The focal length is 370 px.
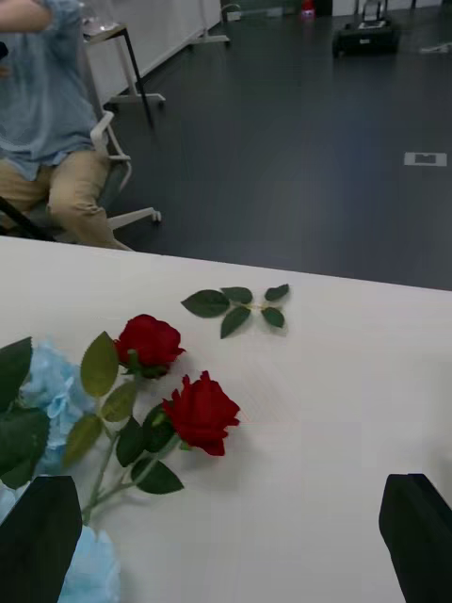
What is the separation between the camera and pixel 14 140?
1385mm

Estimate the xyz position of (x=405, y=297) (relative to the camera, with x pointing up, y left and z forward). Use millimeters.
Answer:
(8, -249, 498)

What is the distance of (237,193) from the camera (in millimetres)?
2055

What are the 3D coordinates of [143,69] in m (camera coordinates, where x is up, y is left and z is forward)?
(2.255, 0.748, 3.538)

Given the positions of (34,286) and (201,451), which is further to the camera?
(34,286)

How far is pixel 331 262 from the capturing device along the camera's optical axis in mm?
1583

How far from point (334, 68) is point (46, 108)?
110.60 inches

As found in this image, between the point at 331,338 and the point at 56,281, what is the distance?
18.33 inches

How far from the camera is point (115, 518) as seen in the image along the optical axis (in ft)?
1.203

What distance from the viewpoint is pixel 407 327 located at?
465 millimetres

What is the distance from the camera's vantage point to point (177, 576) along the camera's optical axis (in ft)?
1.071

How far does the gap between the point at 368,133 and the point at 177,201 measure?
4.243 feet

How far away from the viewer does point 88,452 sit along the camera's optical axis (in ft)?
1.368

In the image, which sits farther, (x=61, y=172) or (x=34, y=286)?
(x=61, y=172)

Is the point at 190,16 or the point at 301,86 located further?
the point at 190,16

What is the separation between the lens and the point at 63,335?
0.549m

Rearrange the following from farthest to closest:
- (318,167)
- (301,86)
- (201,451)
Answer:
(301,86), (318,167), (201,451)

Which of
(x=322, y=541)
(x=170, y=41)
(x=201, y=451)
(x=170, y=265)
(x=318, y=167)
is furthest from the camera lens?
(x=170, y=41)

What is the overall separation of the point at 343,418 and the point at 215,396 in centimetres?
14.6

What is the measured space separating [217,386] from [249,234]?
4.876ft

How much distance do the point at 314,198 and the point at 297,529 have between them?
179.8 centimetres

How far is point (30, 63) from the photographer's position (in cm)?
125.6

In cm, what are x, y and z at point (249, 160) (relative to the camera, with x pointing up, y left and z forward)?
(88.5, -17.4, 229.8)
